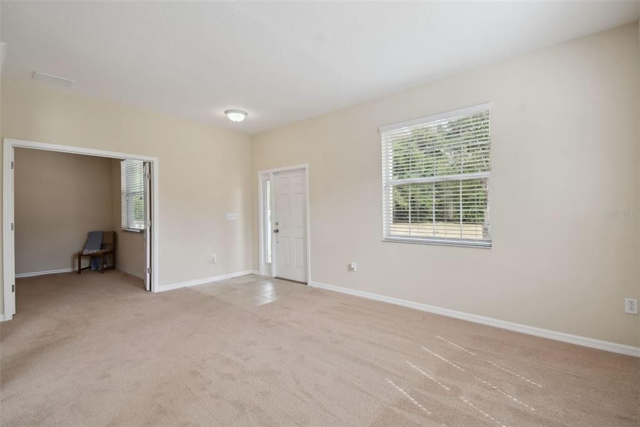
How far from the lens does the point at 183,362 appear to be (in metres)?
2.43

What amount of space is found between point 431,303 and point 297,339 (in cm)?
171

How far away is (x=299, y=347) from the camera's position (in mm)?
2678

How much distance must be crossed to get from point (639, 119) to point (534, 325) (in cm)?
198

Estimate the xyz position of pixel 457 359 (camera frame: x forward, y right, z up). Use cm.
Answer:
(243, 113, -120)

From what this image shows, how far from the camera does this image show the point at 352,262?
4.31 m

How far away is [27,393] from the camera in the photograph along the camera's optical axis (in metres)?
2.04

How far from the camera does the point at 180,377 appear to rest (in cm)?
221

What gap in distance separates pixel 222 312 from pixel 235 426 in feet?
6.76

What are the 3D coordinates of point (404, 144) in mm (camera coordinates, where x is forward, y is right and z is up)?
(3793, 1081, 888)

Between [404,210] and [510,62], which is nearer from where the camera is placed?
[510,62]

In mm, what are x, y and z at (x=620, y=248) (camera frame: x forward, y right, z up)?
(2498, 2549, -299)

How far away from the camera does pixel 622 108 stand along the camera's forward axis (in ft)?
8.14

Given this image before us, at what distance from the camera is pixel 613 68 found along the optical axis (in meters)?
2.53

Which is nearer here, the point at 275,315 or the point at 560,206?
the point at 560,206

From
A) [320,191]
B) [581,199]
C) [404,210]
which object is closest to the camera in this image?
[581,199]

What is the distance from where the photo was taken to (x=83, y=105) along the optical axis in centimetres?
389

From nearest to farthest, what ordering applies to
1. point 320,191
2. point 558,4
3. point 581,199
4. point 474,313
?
1. point 558,4
2. point 581,199
3. point 474,313
4. point 320,191

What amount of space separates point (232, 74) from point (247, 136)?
8.57 ft

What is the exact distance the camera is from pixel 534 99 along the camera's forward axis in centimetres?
287

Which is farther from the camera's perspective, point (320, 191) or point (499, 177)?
point (320, 191)

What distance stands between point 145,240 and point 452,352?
4492 mm

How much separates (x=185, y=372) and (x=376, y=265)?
2.58m
